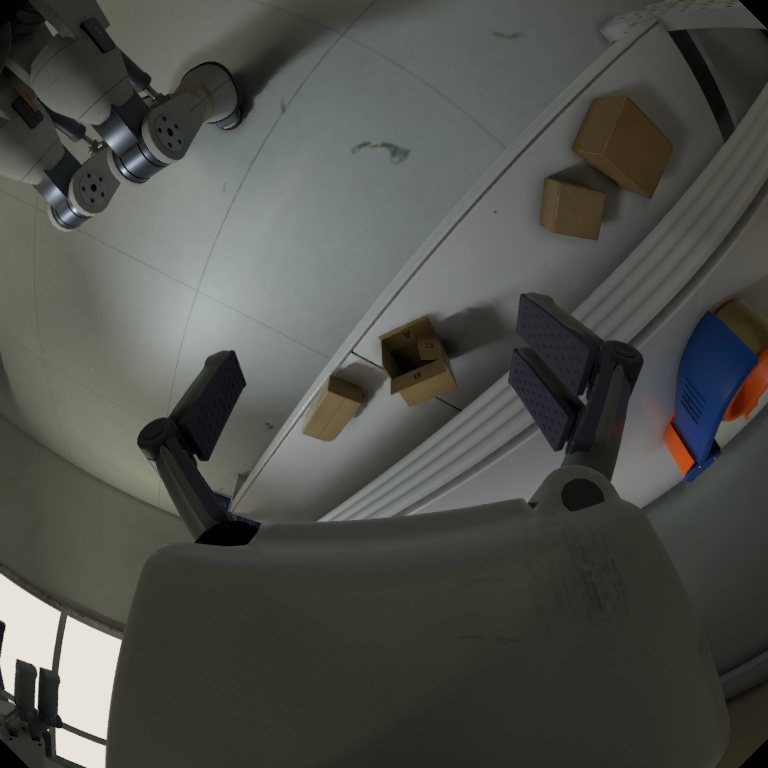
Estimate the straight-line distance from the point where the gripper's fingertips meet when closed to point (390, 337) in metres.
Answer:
0.554

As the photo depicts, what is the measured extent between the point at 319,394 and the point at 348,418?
0.093 metres

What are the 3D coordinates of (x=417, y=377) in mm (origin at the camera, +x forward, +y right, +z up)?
(592, 63, 12)

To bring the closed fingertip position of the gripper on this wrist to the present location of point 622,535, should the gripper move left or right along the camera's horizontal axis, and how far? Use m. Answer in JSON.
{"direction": "right", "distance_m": 0.035}

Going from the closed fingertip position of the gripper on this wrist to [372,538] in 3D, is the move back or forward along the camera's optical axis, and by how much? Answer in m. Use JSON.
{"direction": "back", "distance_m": 0.088}

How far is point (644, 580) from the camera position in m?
0.025

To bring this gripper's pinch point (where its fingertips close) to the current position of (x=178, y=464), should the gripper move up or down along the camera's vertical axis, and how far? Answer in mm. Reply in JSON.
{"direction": "down", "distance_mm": 35}

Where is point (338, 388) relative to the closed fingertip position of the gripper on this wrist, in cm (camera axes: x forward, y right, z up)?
(59.3, -10.2, -2.4)

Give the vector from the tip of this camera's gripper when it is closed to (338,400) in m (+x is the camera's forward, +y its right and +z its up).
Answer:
(0.591, -0.102, -0.052)

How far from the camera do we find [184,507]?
0.063 metres

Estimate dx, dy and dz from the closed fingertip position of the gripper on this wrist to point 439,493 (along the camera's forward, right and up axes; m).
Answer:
(0.155, 0.056, -0.118)

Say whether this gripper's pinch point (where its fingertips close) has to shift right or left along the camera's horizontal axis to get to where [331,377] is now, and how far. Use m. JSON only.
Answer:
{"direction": "left", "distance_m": 0.121}

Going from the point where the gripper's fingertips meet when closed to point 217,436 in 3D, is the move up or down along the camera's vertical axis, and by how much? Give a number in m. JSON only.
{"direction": "down", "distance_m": 0.033}

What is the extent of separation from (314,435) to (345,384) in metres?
0.172

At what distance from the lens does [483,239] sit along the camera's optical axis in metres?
0.534

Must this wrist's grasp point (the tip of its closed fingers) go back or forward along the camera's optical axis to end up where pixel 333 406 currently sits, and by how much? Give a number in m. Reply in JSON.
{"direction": "forward", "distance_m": 0.604}

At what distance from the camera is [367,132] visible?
560mm

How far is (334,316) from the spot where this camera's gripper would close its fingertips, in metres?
0.801

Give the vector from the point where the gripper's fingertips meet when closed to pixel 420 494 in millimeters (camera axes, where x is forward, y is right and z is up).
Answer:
(162, 38, -121)
